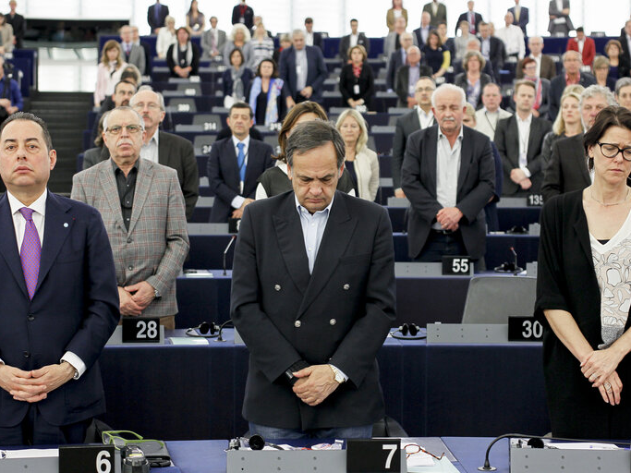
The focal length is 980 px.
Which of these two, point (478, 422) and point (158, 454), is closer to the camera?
point (158, 454)

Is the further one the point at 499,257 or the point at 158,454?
the point at 499,257

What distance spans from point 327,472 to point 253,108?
799cm

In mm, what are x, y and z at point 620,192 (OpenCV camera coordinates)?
(828, -119, 2658)

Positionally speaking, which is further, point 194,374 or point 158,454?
point 194,374

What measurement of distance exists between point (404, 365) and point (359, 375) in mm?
1111

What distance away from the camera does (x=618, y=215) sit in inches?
104

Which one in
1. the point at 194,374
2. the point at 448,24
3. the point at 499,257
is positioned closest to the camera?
the point at 194,374

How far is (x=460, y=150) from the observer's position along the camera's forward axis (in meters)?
4.68

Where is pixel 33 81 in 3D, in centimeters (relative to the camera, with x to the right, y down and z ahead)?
(-399, -219, 1397)

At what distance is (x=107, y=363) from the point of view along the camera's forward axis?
346cm

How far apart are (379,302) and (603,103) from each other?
233cm

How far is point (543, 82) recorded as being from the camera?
10.1 metres

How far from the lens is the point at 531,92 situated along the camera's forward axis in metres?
6.67

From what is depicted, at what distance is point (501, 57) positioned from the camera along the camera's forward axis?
1370cm

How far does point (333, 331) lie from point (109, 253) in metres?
0.70

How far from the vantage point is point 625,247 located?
262cm

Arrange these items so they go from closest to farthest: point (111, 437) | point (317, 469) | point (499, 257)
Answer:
1. point (317, 469)
2. point (111, 437)
3. point (499, 257)

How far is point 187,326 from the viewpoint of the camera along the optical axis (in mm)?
4842

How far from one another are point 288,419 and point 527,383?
1.33 meters

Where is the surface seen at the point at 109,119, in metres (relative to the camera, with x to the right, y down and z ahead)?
(-0.76, -0.43, 3.65)

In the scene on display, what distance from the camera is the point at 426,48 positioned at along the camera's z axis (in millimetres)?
12824

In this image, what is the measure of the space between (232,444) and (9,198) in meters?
0.98
